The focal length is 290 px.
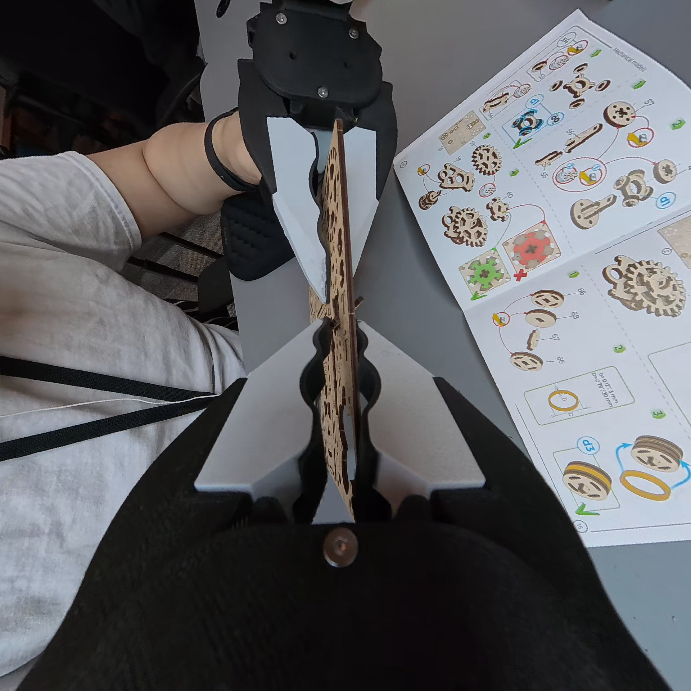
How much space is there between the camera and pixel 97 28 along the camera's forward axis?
85.9 cm

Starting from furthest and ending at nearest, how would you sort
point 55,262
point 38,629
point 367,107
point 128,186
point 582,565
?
point 128,186
point 55,262
point 38,629
point 367,107
point 582,565

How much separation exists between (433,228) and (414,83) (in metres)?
0.147

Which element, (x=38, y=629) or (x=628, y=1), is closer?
(x=628, y=1)

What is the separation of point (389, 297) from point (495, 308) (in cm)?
8.2

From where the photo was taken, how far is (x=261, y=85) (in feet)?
0.511

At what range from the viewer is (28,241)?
0.941 feet

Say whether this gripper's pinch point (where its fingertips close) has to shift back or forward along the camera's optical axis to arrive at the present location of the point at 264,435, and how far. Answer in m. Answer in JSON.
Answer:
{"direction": "back", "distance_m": 0.078}

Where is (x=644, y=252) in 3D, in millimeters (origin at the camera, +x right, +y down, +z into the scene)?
(163, -51, 159)

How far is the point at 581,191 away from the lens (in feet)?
0.547

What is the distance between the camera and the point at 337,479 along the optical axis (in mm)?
165

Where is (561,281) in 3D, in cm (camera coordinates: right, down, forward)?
(13.3, -3.9, 17.8)

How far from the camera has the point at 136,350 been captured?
318mm

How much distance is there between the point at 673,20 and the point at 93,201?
1.610 ft

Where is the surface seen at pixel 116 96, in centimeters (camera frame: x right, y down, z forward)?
(-68.2, -74.2, 86.3)

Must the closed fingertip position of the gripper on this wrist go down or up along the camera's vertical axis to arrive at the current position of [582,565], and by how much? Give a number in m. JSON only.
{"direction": "down", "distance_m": 0.052}

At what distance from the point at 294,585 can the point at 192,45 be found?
1.239 meters

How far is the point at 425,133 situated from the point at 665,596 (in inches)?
12.91

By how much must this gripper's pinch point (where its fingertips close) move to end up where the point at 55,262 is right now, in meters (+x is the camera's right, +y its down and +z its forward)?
(-0.295, -0.072, 0.144)

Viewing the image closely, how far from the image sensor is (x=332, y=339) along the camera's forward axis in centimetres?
16.0

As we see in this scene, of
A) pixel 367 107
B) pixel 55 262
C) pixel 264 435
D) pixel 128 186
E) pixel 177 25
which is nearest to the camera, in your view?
pixel 264 435

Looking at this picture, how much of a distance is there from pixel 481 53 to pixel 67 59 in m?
1.203

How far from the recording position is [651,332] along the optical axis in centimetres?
15.5

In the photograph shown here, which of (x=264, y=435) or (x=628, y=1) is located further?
(x=628, y=1)

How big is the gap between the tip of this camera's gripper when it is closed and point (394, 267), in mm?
114

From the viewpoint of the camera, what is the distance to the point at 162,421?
0.309 m

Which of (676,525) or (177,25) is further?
(177,25)
